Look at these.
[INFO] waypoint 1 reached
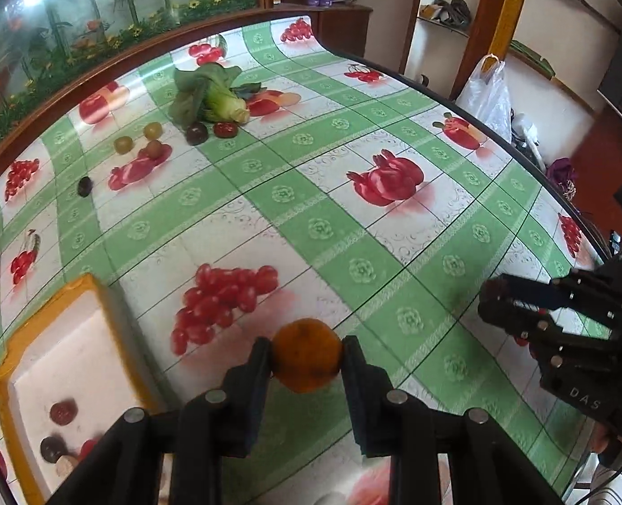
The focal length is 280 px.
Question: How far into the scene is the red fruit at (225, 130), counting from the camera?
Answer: I'd say 279 mm.

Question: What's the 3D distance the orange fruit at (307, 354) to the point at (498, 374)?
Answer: The distance is about 173 mm.

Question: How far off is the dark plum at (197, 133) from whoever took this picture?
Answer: It's about 273 mm away.

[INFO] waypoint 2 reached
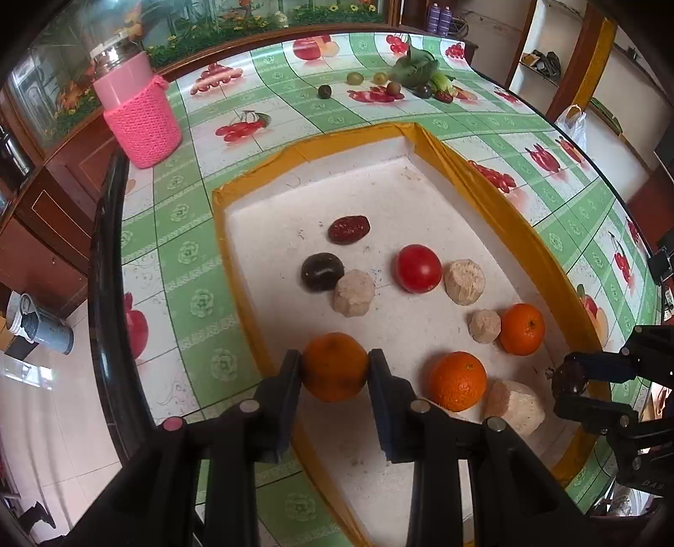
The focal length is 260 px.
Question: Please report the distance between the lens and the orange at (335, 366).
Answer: About 103 mm.

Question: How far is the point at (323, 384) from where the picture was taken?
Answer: Looks like 103 mm.

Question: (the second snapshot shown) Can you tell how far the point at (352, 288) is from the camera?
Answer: Somewhere near 151 mm.

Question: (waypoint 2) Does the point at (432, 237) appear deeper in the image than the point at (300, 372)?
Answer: Yes

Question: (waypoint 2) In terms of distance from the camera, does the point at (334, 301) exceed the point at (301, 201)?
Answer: No

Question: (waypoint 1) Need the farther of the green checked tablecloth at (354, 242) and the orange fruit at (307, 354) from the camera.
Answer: Probably the green checked tablecloth.

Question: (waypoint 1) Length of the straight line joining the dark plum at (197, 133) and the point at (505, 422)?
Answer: 409 mm

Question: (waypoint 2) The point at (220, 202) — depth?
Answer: Approximately 170 mm.

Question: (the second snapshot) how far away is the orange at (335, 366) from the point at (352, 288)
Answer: Around 59 mm, point to point.

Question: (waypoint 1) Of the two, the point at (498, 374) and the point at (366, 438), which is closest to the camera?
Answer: The point at (366, 438), it seems.

